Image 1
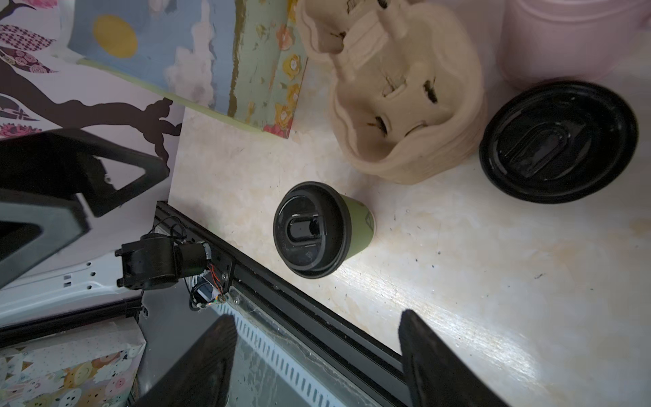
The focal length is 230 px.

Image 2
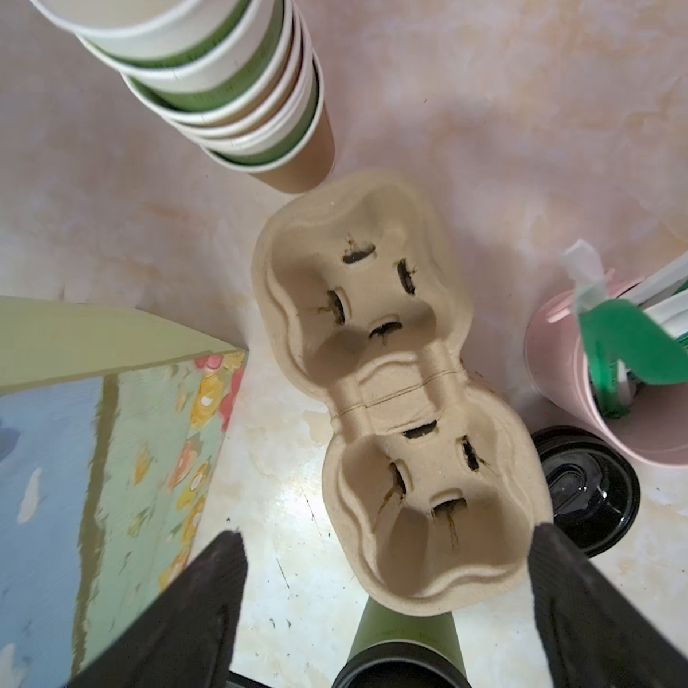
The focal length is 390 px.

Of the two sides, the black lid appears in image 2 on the right.
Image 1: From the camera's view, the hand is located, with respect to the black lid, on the left.
